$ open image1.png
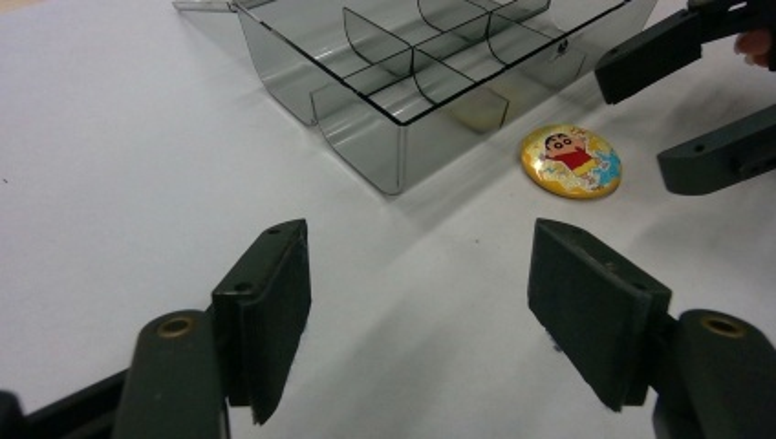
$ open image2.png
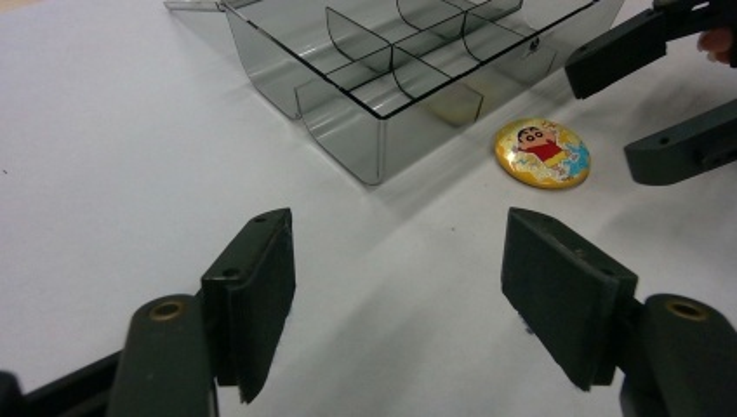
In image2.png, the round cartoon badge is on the right.
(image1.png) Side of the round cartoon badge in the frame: right.
